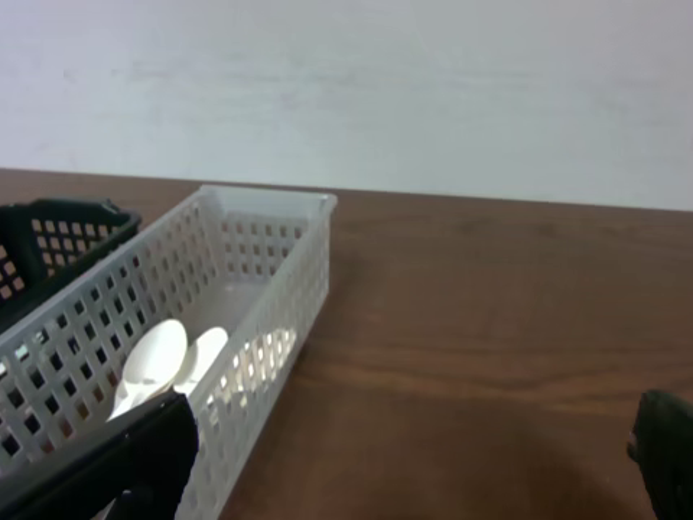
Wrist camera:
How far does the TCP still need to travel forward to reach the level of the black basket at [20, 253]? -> Around 0.267m forward.
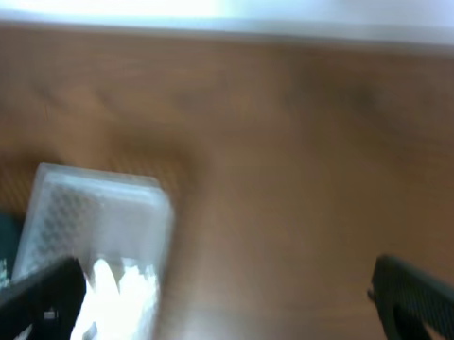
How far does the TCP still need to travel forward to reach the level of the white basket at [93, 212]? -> Around 0.252m forward.
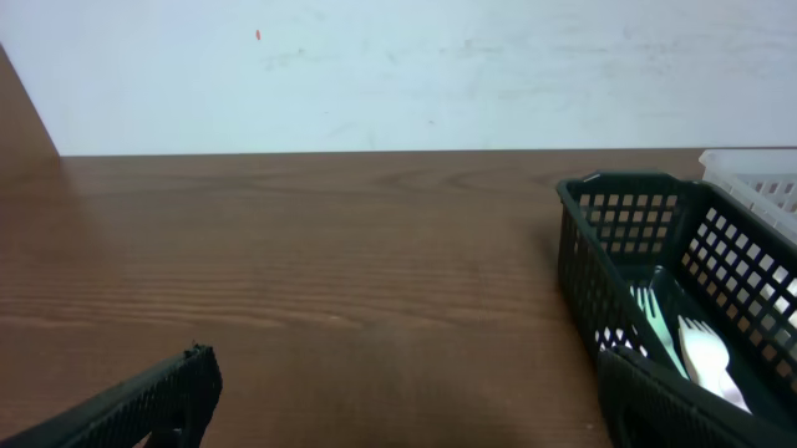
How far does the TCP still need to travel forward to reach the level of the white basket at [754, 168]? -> Around 0.284m forward.
